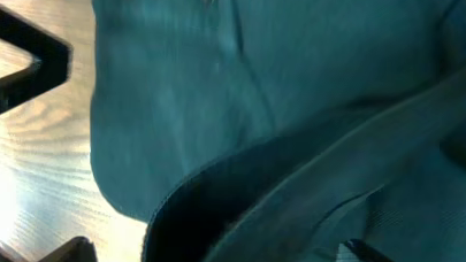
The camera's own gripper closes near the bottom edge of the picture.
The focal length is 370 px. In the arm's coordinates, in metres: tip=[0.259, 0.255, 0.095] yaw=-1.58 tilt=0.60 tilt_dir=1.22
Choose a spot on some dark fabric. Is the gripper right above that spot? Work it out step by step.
Dark fabric: at (363, 1)
Where the gripper would land: (214, 258)
Offset right in the image ≈ 0.018 m
Offset up in the image ≈ 0.065 m
Image right, in the arm's axes = (cos(yaw), sin(yaw)) = (cos(-1.58), sin(-1.58)) = (-0.009, -1.000)
Image up, in the arm's axes = (-sin(yaw), cos(yaw)) = (1.000, -0.009)
Move = offset right · image right + offset up · image up = 0.018 · (-0.009, -1.000) + 0.065 · (1.000, -0.009) = (0.065, -0.019) m
Goal = tip + move = (0.259, 0.255) + (0.065, -0.019) = (0.324, 0.236) m
Length of the move = √(0.065² + (-0.019)²) = 0.068 m
Lined up (within 0.02 m)? 0.068 ≥ 0.02, so no
